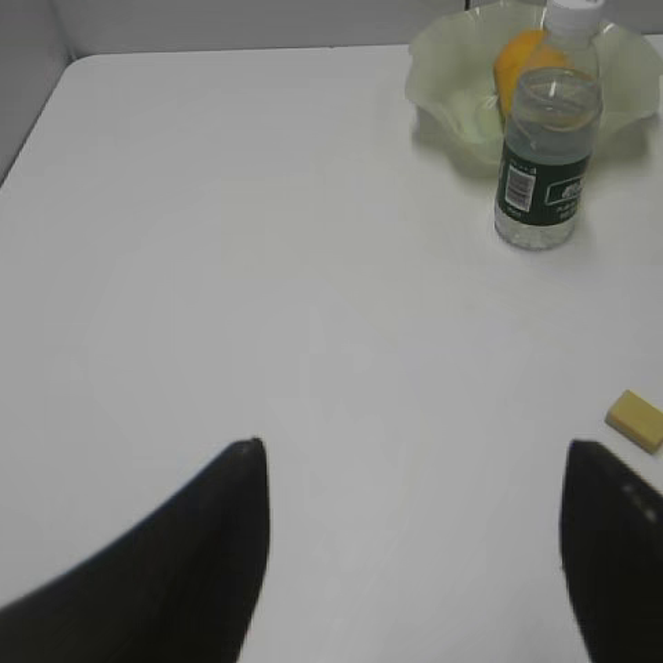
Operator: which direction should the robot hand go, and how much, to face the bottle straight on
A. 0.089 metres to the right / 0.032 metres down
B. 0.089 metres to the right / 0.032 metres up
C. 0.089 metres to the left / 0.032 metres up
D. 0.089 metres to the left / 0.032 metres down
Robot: B
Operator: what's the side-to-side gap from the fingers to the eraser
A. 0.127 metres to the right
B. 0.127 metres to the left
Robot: A
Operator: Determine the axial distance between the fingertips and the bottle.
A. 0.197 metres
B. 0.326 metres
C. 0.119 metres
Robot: B
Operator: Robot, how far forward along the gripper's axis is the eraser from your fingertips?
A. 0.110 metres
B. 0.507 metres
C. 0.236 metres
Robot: C
